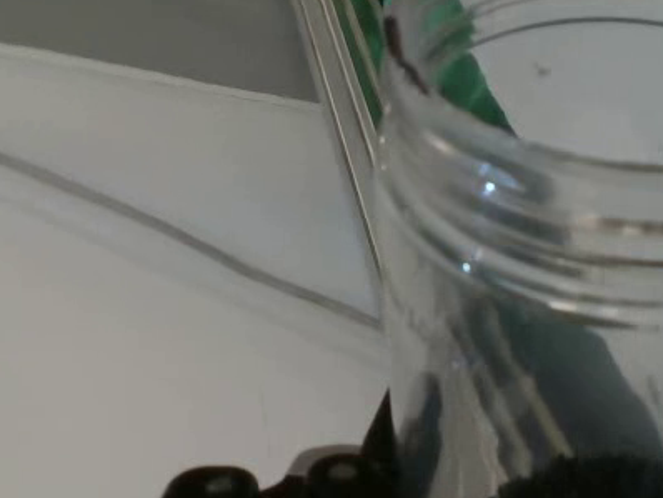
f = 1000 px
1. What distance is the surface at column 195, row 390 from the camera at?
23.5 inches
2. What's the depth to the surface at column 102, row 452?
21.6 inches
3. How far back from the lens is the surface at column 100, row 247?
25.9 inches
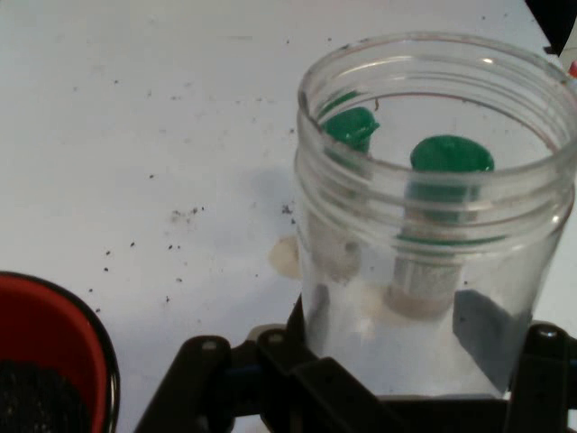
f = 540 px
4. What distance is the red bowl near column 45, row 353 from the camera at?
10.5 inches
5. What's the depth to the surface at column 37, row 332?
10.2 inches
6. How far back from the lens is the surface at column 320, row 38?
21.6 inches
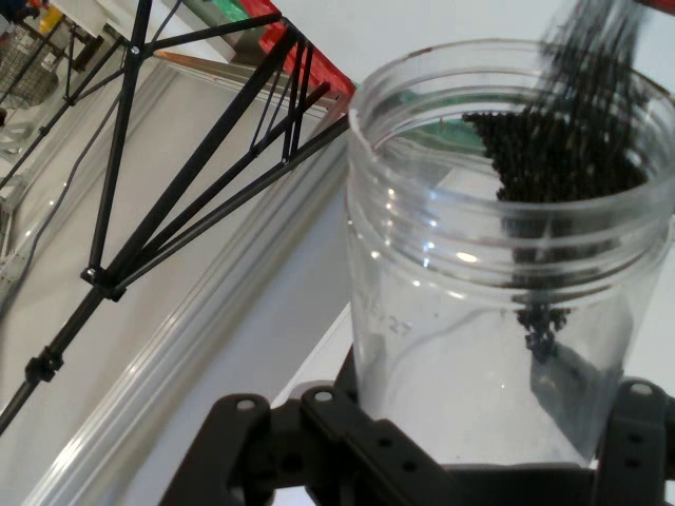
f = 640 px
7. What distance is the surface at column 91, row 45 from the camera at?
128.9 inches
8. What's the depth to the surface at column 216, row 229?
49.9 inches
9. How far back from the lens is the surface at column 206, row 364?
42.6 inches
